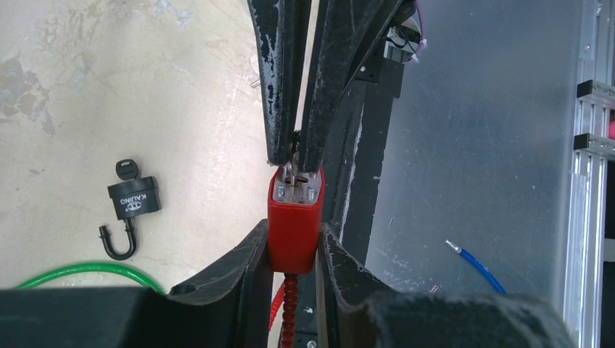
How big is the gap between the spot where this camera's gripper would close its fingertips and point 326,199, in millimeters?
344

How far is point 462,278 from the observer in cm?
52.4

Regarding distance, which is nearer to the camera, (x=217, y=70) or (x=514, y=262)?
(x=217, y=70)

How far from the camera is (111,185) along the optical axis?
16.86 inches

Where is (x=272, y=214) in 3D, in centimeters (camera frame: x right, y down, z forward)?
(-1.3, 1.2, 10.1)

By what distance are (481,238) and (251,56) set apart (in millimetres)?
496

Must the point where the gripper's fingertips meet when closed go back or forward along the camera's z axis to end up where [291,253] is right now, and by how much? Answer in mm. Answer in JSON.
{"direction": "back", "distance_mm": 40}

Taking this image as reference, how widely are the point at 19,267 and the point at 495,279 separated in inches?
27.95

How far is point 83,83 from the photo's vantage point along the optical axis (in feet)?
1.43

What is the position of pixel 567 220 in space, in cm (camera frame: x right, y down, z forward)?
(48.9, 8.5, 59.1)

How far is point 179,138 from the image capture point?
45.6cm

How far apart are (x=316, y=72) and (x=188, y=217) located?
1.365ft

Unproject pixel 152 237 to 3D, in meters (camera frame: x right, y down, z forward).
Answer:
(-0.223, 0.085, 0.432)

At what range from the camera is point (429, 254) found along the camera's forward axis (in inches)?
20.32

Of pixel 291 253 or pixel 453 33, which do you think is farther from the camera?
pixel 453 33

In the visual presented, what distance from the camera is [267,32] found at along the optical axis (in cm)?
7.6

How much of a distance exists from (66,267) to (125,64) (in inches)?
11.41

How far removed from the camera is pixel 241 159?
18.62 inches

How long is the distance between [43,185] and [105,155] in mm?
84

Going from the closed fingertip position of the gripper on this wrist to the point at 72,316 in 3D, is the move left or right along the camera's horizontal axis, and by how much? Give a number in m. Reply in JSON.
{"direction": "left", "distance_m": 0.017}

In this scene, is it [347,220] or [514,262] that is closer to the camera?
[347,220]

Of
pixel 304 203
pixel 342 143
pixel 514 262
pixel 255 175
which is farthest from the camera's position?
pixel 514 262

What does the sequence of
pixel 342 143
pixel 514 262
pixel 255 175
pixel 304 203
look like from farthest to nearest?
pixel 514 262, pixel 342 143, pixel 255 175, pixel 304 203

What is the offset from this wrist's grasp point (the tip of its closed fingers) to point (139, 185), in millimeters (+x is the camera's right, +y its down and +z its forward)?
(-221, -12, 263)

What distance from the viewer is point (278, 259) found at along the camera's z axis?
0.358 ft

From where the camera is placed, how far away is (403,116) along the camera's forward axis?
53.5 centimetres

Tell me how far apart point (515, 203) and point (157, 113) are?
2.053 ft
